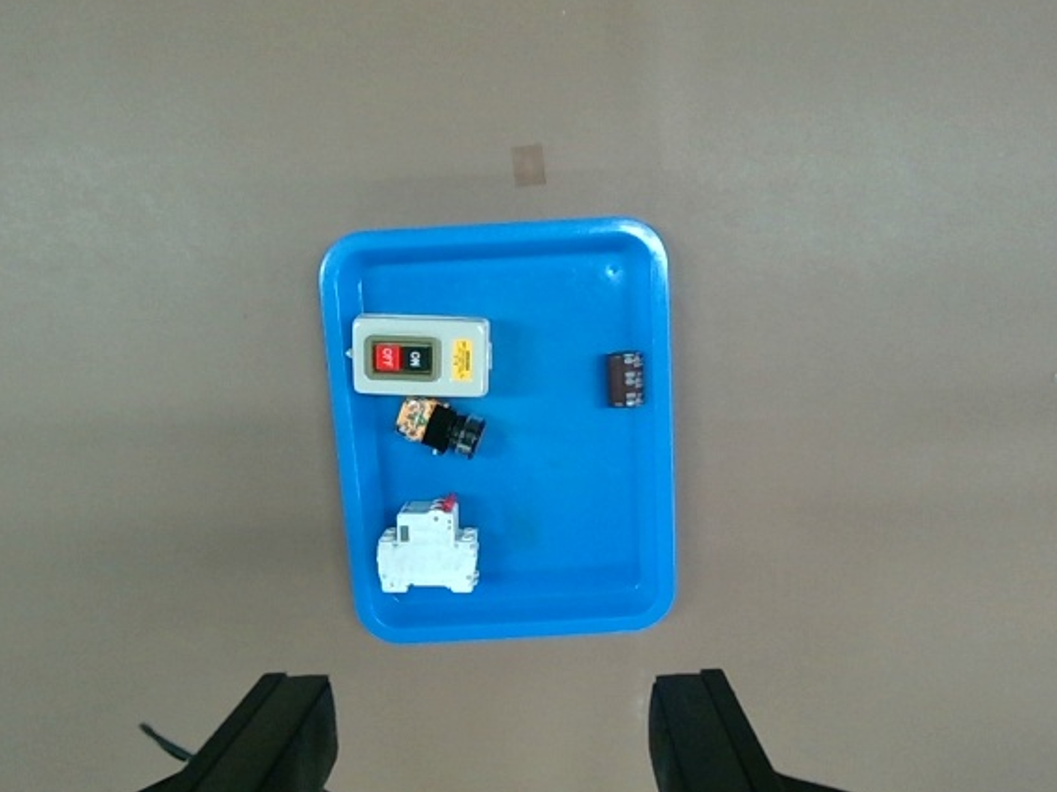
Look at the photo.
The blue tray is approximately 0.263 metres in width.
